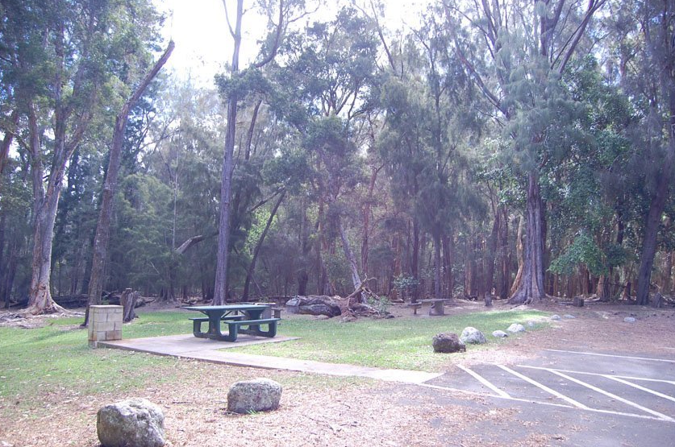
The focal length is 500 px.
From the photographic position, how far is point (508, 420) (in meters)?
4.69

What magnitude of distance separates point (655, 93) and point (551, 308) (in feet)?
31.3

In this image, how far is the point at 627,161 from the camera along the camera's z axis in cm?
1892

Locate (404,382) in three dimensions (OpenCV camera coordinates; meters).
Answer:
(0.85, 2.02, 6.35)

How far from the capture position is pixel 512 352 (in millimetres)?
9072

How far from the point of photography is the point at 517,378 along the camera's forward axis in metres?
6.70

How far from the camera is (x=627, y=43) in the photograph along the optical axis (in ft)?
72.6

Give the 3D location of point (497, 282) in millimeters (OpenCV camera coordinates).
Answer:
(11085, 4085, 34593)

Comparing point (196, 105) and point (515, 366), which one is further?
point (196, 105)

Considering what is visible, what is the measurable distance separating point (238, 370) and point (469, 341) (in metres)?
4.87

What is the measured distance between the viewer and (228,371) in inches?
283

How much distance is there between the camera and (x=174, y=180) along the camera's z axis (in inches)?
1334

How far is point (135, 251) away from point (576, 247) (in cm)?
2292

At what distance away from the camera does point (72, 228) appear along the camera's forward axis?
110 ft

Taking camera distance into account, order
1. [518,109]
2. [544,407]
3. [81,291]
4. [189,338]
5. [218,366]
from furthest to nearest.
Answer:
[81,291]
[518,109]
[189,338]
[218,366]
[544,407]

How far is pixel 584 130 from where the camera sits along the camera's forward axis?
19.1 meters

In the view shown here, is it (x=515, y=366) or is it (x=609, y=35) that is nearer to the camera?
(x=515, y=366)

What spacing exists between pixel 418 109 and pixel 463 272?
17.3 meters

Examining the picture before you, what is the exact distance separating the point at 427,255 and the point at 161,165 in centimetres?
2083

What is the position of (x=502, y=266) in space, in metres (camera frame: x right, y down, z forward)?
(10.70, 2.76, 32.25)

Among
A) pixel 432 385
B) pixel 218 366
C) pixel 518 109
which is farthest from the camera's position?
pixel 518 109

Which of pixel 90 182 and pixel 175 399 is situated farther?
pixel 90 182

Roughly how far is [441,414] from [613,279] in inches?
982
